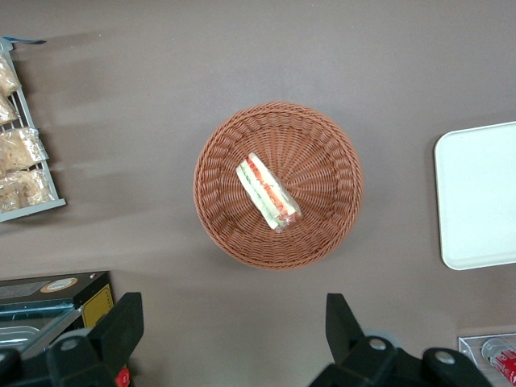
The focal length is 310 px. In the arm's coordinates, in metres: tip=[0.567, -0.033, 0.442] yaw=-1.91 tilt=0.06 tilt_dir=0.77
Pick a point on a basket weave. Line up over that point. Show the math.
Basket weave: pixel (300, 144)
Where the gripper would land: (263, 200)
Offset right in the image ≈ 0.065 m
Offset up in the image ≈ 0.091 m
Image right, in the arm's axes = (cos(yaw), sin(yaw)) = (cos(-1.91), sin(-1.91)) = (-0.333, -0.943)
Image up, in the arm's axes = (-sin(yaw), cos(yaw)) = (0.943, -0.333)
Move = offset right · image right + offset up · image up = 0.065 · (-0.333, -0.943) + 0.091 · (0.943, -0.333) = (0.064, -0.092) m
Goal = tip + move = (0.567, -0.033) + (0.064, -0.092) = (0.631, -0.125) m
Length of the move = √(0.064² + (-0.092)²) = 0.112 m
Already lined up (within 0.02 m)? 0.112 ≥ 0.02, so no
